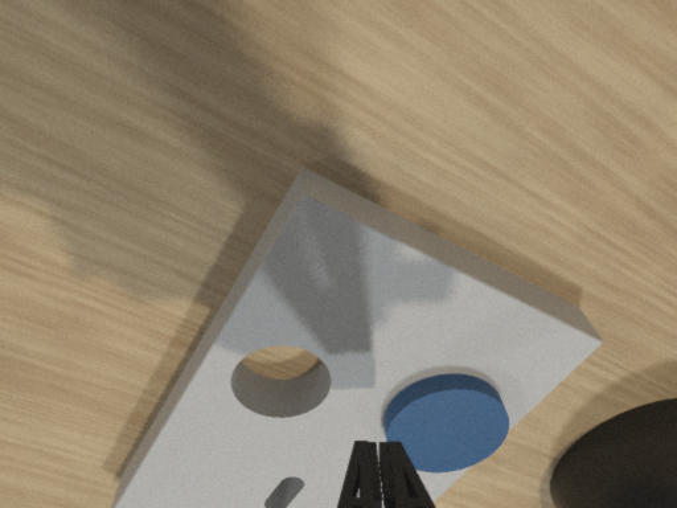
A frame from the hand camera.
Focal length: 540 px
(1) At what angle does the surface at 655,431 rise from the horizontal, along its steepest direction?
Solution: 90 deg
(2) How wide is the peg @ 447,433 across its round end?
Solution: 42 millimetres
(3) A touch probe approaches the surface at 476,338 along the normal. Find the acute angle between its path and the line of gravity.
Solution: 0 deg
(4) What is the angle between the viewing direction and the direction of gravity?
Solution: 32 deg
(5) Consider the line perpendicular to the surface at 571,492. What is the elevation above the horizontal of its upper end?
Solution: 0 deg
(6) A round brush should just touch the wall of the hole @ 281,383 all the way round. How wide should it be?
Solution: 33 millimetres
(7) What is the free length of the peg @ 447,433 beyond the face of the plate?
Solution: 7 millimetres
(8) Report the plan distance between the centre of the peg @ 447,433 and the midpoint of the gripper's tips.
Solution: 34 millimetres
